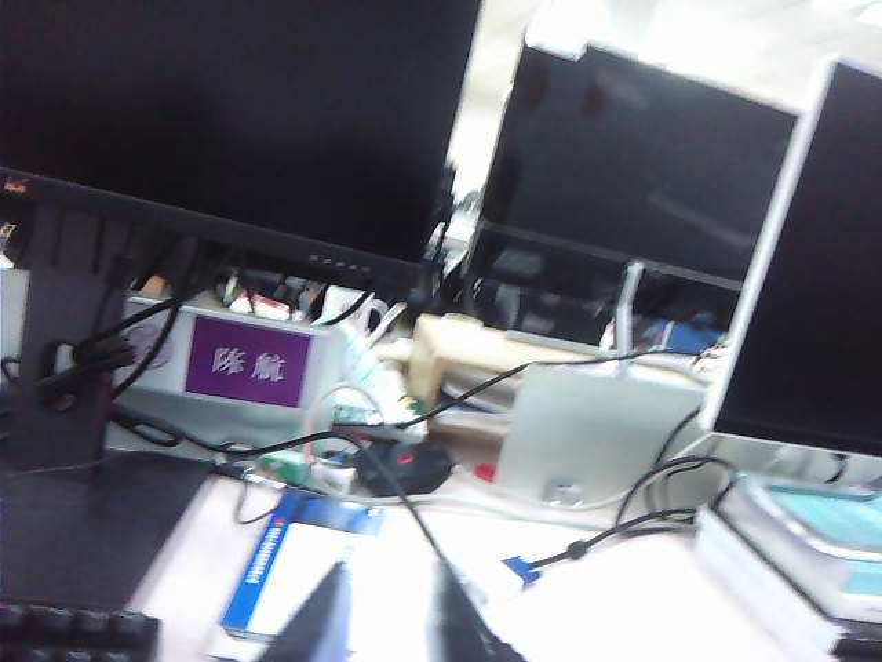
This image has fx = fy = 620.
[INFO] left-right and up-down from the gripper axis to the black keyboard seen at (x=37, y=633) (centimeters): 22.5 left; 23.8 down
[INFO] the black keyboard seen at (x=37, y=633) offset from the jaw tips along pointing direction (centimeters): 15.8
